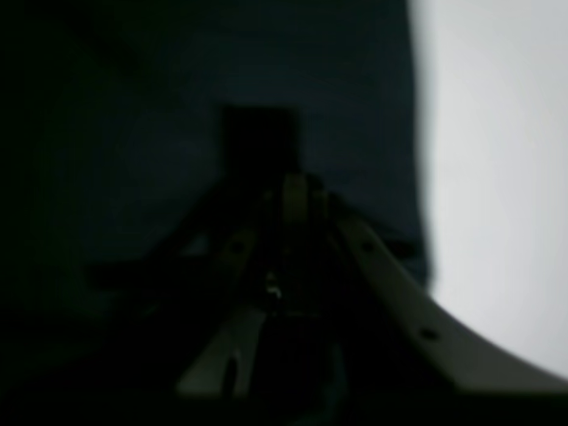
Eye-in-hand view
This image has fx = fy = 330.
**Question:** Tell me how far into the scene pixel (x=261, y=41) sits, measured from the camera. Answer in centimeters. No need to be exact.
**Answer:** Around 14 centimeters.

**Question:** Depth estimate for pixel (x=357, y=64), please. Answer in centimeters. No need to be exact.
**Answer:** Around 16 centimeters.

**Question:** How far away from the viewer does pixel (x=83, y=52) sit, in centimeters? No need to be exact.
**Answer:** Around 13 centimeters.

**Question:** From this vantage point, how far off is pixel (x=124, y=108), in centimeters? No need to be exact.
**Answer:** Around 14 centimeters.

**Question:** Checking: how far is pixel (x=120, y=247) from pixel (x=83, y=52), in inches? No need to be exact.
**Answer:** Around 3 inches.

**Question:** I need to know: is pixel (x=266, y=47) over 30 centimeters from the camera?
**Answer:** No.

